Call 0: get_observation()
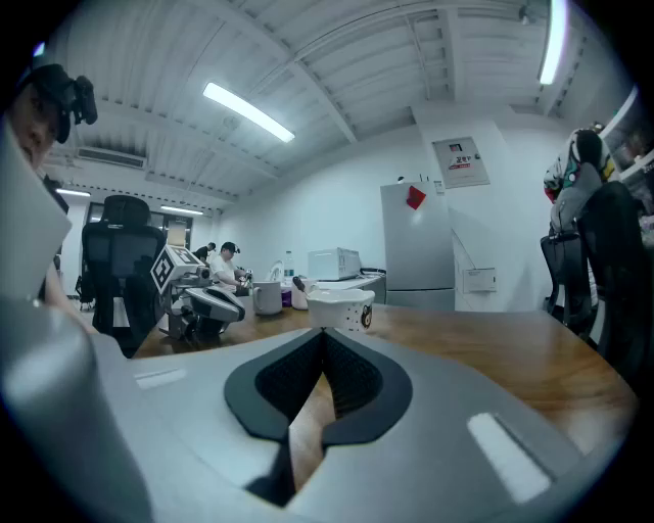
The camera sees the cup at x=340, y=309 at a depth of 0.17 m.
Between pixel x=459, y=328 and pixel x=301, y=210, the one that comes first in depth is pixel x=459, y=328.
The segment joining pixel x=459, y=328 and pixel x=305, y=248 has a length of 2.13 m.
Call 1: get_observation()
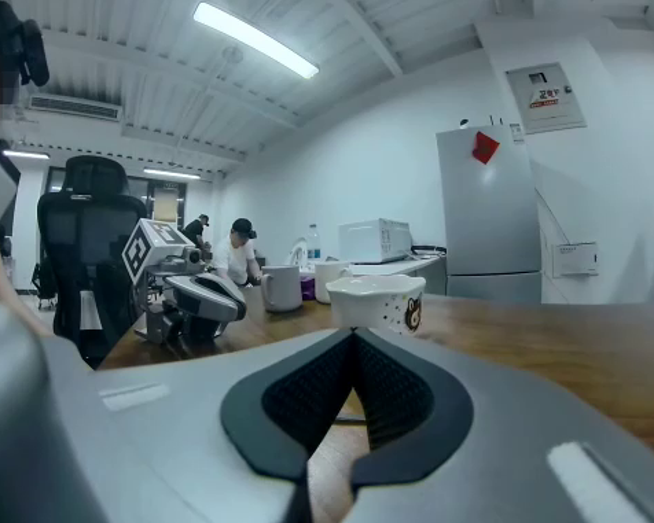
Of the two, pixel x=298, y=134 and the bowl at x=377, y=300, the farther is pixel x=298, y=134.
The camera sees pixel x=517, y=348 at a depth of 0.17 m.
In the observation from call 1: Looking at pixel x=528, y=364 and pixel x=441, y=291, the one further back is pixel x=441, y=291.
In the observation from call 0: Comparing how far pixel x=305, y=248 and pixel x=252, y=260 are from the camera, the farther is pixel x=252, y=260.
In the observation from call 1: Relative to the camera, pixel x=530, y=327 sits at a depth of 0.19 m.
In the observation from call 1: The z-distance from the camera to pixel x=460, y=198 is 0.90 m.
